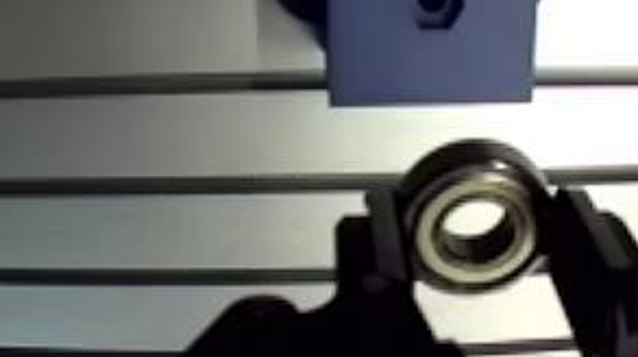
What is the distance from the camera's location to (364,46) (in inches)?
11.33

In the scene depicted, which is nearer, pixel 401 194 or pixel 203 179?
pixel 401 194

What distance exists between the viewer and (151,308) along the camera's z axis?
0.415 m

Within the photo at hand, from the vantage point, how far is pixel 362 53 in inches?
11.35

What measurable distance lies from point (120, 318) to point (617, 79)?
0.893 ft

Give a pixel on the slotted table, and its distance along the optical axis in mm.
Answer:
(66, 136), 375 mm

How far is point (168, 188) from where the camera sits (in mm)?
392

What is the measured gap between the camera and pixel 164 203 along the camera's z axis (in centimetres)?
39.1

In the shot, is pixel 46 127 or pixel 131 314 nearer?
pixel 46 127

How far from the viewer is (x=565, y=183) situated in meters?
0.394

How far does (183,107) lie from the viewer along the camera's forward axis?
371 mm

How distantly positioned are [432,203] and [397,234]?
18 mm

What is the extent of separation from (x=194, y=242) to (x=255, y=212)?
0.112 feet

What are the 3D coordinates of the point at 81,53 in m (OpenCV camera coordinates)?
(-0.105, -0.055, 0.358)

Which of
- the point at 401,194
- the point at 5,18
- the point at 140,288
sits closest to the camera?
the point at 401,194

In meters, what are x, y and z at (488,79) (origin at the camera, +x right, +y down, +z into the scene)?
(0.061, -0.035, 0.293)

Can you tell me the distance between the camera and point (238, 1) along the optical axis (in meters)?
0.350

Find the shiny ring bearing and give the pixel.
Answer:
(473,212)

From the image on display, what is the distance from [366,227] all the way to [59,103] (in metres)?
0.245
